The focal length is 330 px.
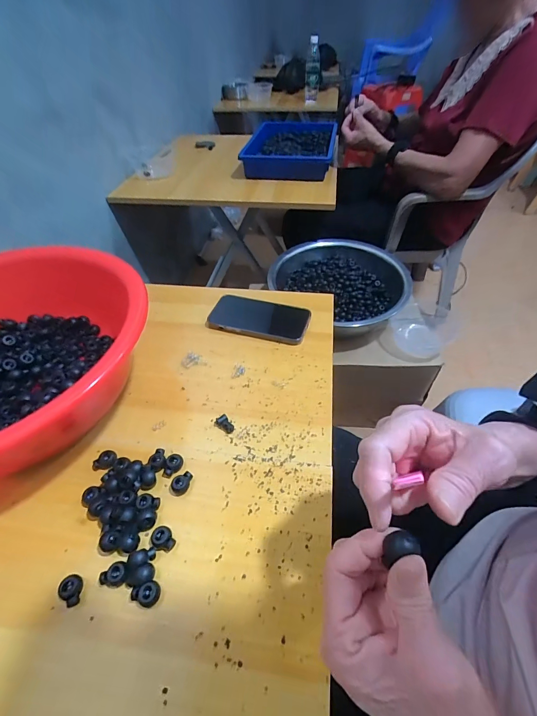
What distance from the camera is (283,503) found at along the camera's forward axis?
1.045ft

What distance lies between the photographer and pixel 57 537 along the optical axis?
30.5 cm

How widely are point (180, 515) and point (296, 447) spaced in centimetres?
13.5

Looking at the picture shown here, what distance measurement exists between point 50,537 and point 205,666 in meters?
0.181

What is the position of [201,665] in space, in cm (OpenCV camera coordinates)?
(-5.0, 22.8, 24.1)

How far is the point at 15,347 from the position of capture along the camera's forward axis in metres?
0.433

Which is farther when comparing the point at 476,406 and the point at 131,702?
the point at 476,406

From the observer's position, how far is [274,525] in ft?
1.001

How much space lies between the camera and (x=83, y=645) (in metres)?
0.252

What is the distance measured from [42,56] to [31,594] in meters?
0.919

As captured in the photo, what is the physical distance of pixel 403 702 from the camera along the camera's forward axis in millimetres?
145

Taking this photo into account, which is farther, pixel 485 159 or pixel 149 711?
pixel 485 159

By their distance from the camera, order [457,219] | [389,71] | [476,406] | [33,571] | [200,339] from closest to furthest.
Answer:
[33,571] < [200,339] < [476,406] < [457,219] < [389,71]

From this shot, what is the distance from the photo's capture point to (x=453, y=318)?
1063mm

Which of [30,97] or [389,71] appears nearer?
[30,97]

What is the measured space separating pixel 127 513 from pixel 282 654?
17.1cm

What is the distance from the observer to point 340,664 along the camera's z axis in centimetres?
16.0

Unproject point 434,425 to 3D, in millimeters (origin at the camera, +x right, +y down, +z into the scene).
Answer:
(103, 42, 202)

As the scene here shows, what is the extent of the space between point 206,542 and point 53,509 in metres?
0.159

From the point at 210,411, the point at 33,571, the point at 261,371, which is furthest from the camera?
the point at 261,371

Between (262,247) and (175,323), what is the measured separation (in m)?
1.064

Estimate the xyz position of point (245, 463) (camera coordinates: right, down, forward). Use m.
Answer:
(-0.025, 0.112, 0.348)

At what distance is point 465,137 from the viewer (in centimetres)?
73.6
